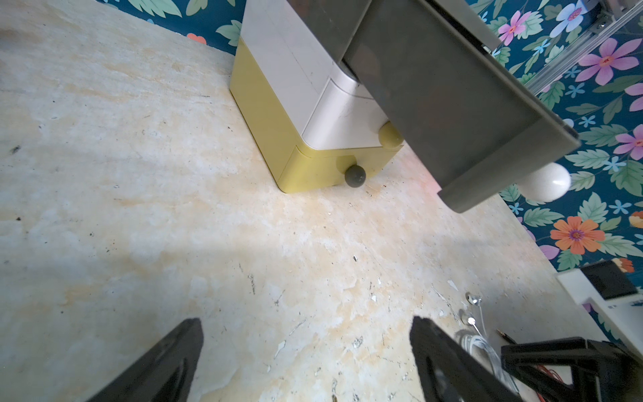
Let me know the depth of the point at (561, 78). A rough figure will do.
0.61 meters
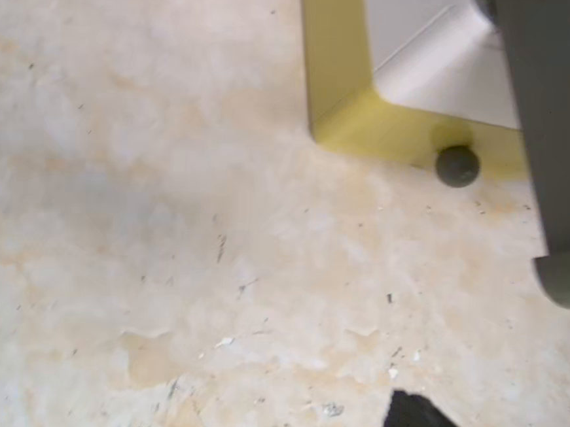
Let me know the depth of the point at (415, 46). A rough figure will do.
0.25 meters
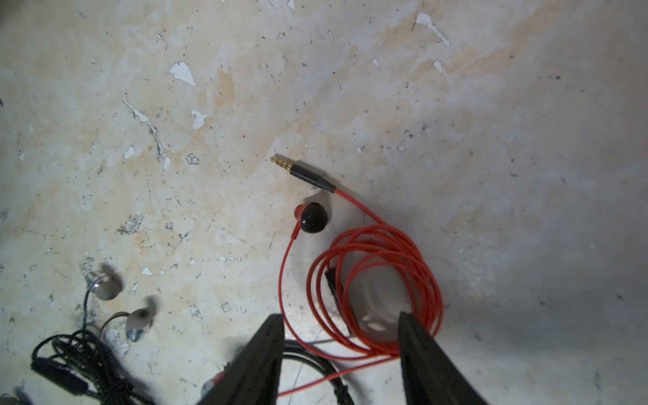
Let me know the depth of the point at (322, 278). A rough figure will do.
0.12 meters
